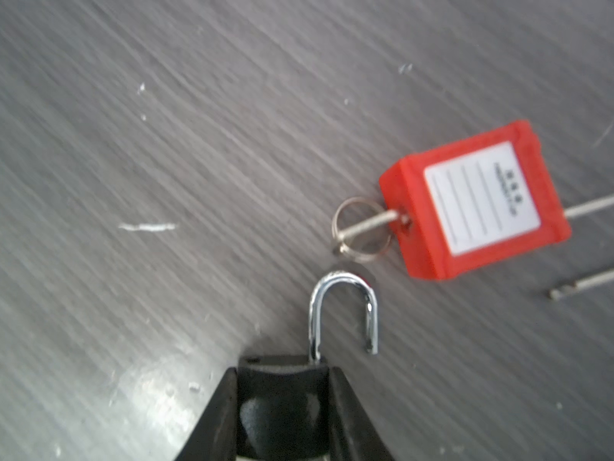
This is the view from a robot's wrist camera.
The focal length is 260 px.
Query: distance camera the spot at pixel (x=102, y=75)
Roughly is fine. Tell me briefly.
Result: Along the camera's viewing axis, the spot at pixel (x=102, y=75) is 11 cm out.
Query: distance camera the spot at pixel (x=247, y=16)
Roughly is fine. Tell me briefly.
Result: Along the camera's viewing axis, the spot at pixel (x=247, y=16) is 11 cm out.
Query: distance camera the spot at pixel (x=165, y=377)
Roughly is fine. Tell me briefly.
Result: Along the camera's viewing axis, the spot at pixel (x=165, y=377) is 9 cm out.
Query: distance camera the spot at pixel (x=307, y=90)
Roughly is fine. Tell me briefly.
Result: Along the camera's viewing axis, the spot at pixel (x=307, y=90) is 11 cm out.
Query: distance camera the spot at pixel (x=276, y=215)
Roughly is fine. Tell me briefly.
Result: Along the camera's viewing axis, the spot at pixel (x=276, y=215) is 10 cm out.
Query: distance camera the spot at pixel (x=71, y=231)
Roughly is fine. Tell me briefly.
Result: Along the camera's viewing axis, the spot at pixel (x=71, y=231) is 10 cm out.
